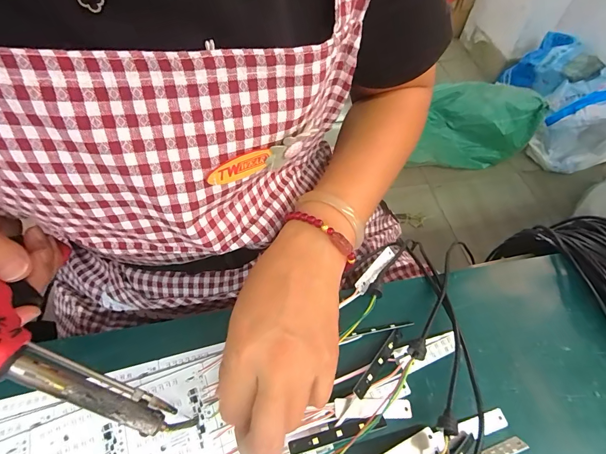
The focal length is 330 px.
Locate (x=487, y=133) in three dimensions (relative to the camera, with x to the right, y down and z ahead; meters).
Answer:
(0.681, -0.345, 1.207)

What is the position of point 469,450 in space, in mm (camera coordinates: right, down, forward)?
(119, 159, 228)

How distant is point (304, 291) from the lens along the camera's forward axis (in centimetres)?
21.0

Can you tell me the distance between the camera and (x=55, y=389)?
0.586 feet

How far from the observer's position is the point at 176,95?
0.544 ft

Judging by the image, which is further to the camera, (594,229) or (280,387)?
(594,229)

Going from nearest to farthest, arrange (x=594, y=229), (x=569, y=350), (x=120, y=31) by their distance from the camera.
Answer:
1. (x=120, y=31)
2. (x=569, y=350)
3. (x=594, y=229)

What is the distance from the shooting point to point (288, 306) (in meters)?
0.200

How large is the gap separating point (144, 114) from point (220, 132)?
3.6 centimetres

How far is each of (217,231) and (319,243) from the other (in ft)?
0.229

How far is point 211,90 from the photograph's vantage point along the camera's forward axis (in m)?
0.170

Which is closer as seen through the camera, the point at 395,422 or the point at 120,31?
the point at 120,31

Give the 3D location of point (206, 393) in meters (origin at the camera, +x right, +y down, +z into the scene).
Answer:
(-0.069, 0.120, 0.234)

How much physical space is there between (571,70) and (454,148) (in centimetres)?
51.0

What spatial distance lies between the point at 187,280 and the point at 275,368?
185mm

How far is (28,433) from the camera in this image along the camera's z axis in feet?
0.717

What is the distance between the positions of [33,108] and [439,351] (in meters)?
0.295

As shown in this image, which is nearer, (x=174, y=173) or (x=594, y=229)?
(x=174, y=173)

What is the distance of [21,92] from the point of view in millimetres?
146

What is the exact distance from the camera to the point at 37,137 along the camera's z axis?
0.524 feet

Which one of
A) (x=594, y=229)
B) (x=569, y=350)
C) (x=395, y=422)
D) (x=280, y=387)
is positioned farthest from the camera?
(x=594, y=229)

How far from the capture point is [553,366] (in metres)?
0.262

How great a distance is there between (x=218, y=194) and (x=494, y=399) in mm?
255
